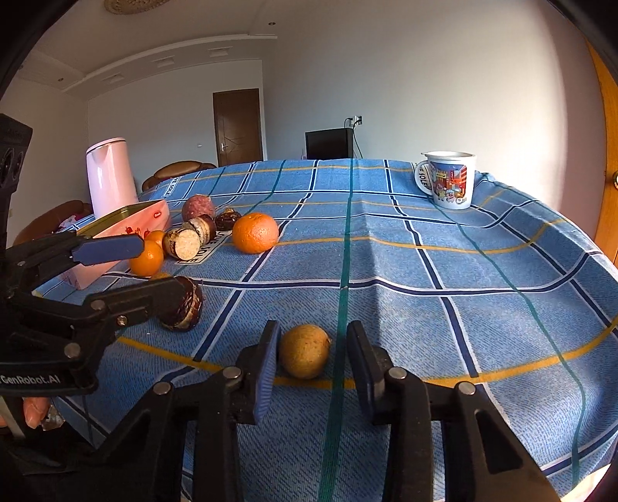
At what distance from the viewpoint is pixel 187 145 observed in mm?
3432

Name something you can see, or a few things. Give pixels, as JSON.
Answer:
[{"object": "pink kettle", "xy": [110, 176]}]

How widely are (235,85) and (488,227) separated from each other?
15.720 ft

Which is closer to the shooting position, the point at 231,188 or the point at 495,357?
the point at 495,357

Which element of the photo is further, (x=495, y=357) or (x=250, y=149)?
(x=250, y=149)

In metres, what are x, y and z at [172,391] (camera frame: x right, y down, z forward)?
(-0.047, 0.043, 0.062)

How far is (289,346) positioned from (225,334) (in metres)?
0.05

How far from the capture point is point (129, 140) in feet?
9.30

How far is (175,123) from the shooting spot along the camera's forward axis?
3149mm

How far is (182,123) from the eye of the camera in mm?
3204

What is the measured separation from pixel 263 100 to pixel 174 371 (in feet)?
15.85

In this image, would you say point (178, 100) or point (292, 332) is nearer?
point (292, 332)

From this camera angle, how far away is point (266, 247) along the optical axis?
226mm

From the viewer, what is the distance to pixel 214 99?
330.4cm

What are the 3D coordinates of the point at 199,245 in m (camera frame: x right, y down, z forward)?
(-0.123, -0.023, 0.239)

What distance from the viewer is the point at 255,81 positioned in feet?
11.22

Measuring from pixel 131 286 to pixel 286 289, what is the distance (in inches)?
4.18

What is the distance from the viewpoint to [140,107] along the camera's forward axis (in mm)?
2653
